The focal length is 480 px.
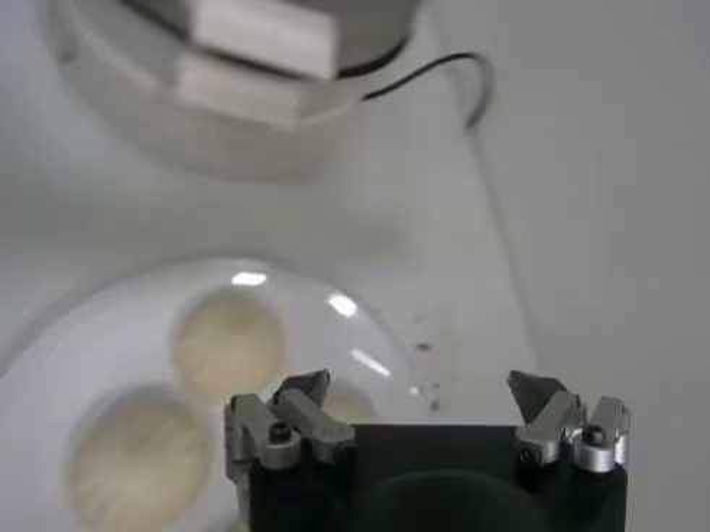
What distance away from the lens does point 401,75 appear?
2.133ft

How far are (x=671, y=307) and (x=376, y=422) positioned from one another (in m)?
0.28

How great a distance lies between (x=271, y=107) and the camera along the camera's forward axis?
349 millimetres

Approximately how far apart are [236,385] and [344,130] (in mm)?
316

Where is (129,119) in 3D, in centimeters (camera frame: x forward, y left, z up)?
(40.5, 18.1, 11.9)

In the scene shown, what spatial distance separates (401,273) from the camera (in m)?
0.50

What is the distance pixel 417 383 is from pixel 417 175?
0.26 m

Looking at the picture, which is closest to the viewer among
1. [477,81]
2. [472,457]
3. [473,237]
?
[472,457]

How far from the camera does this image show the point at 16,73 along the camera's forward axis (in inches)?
16.87

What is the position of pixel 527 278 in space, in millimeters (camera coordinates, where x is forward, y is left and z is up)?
(555, -205, -15)

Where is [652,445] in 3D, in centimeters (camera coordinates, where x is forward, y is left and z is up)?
(40.9, -27.1, -16.4)

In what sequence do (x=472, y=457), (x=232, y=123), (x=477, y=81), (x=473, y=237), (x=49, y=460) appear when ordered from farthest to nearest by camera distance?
(x=477, y=81), (x=473, y=237), (x=232, y=123), (x=49, y=460), (x=472, y=457)

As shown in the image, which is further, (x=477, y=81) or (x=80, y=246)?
(x=477, y=81)

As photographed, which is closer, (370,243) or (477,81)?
(370,243)

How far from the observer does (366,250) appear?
1.623ft

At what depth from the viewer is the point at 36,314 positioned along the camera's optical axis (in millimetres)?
352

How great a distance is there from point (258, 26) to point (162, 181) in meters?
0.20

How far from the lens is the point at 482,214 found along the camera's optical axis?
0.59m

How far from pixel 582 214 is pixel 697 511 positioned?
11.31 inches

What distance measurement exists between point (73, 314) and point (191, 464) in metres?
0.13

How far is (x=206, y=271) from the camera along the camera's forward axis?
1.268 feet

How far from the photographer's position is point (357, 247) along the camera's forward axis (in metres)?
0.49

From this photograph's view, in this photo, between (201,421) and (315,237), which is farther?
(315,237)
